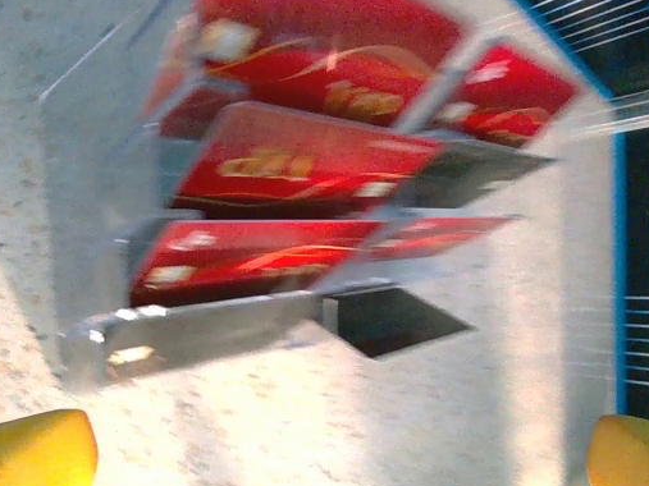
Prompt: What's the as-the-crow-flies distance from the cards at column 309, row 157 to point column 460, row 261? A rough figure will do. Say it as you would aloud.
Response: Two hundred thirty-six millimetres

Prompt: Along the viewing direction, how far away is point column 558, row 385? A rough figure will do. Say it as you would aloud.
Response: Four hundred sixty-eight millimetres

Prompt: Please report how much more distance separates the camera from point column 460, row 261 than from point column 81, row 108. A rough figure will do. Say it as you would aloud.
Response: One hundred seventy-five millimetres

Prompt: What distance separates the cards at column 309, row 157 from the camera? A rough figure will do. Say it as you would aloud.
Response: One hundred forty-four millimetres

Prompt: I need to know if point column 238, row 446 is closer than 400 millimetres to the camera. Answer yes or no.
Response: Yes

Prompt: Is point column 406, row 220 more than 86 millimetres from where the picture was taken? Answer yes or no.
Response: Yes

Prompt: how far is point column 406, row 220 from point column 81, row 108 in real life
A rough figure will do. Say it as you would aloud.
Response: One hundred twenty-five millimetres

Prompt: Depth reading at point column 611, row 33? A rough figure will do. Say it as you would aloud.
Response: Five hundred thirty-two millimetres

